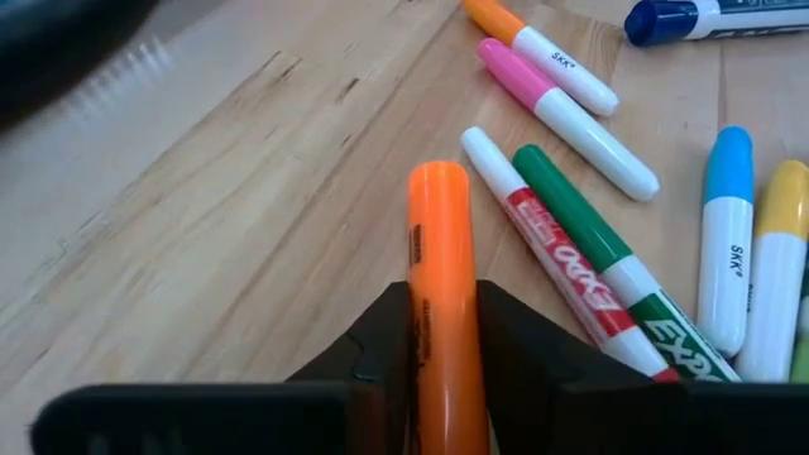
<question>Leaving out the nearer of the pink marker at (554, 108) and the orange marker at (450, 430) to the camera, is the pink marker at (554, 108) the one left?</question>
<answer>yes</answer>
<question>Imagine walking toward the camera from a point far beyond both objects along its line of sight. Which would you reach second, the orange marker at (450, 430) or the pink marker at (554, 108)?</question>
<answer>the orange marker</answer>
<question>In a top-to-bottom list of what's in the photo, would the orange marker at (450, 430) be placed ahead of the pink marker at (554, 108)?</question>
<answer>no</answer>
